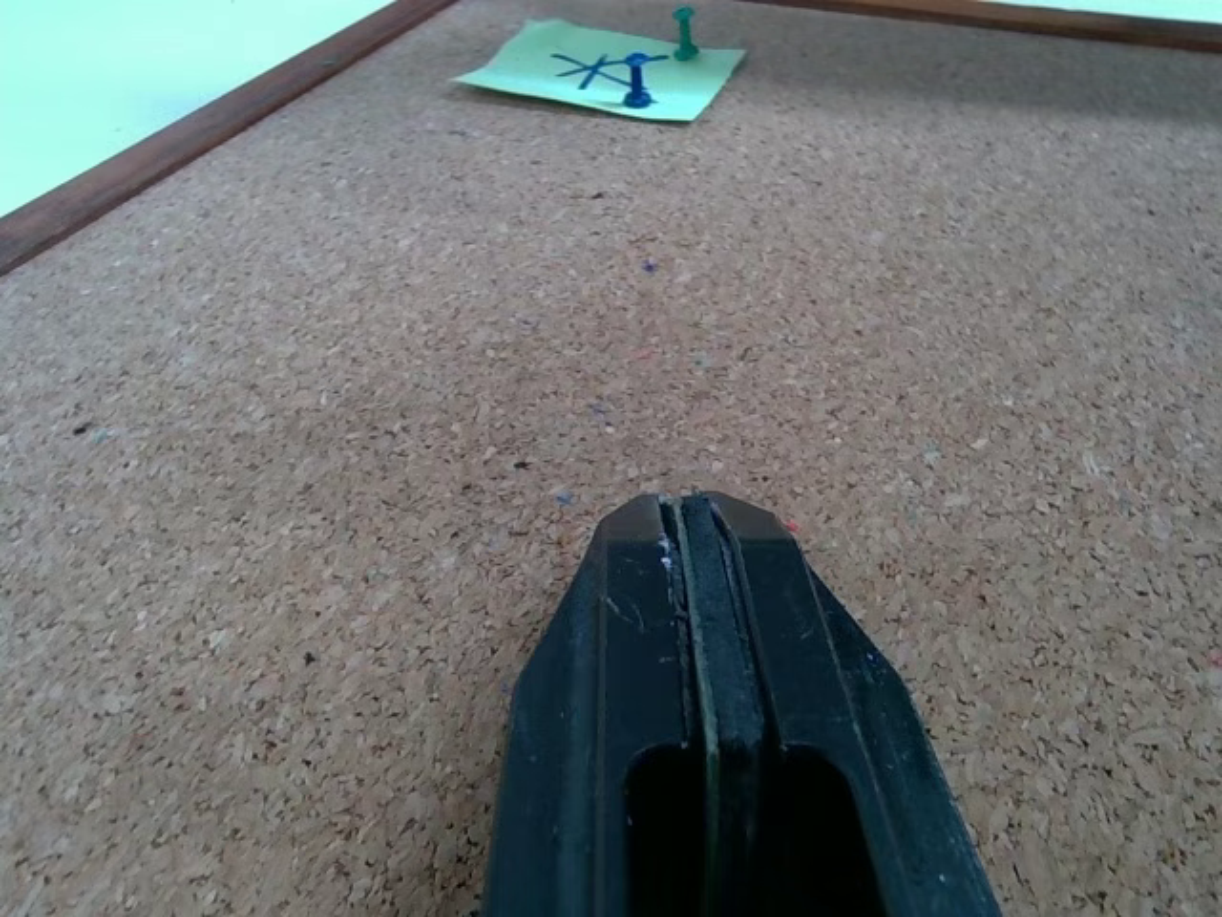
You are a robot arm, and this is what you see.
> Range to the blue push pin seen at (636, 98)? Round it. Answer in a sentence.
The depth is 21 cm.
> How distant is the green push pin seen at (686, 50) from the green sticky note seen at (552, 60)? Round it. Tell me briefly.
Somewhere around 4 cm.
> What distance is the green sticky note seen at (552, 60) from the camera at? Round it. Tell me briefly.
Roughly 23 cm from the viewpoint.
